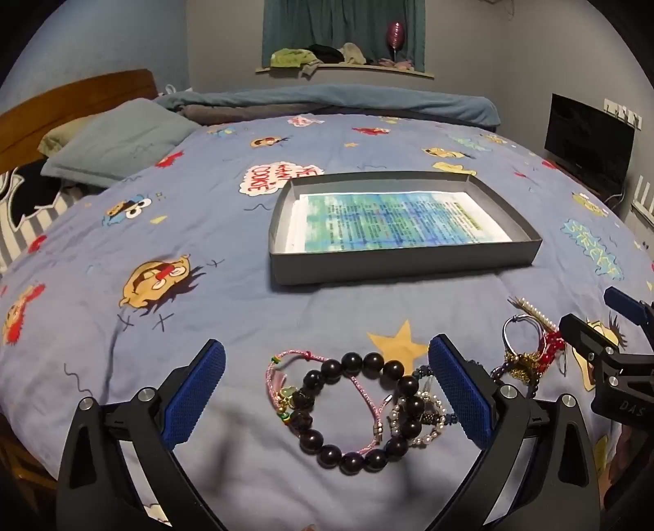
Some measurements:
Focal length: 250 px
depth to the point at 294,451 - 12.8 centimetres
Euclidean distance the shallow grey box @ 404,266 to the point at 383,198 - 17.0 centimetres
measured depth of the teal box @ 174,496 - not in view
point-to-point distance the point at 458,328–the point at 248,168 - 47.7 centimetres
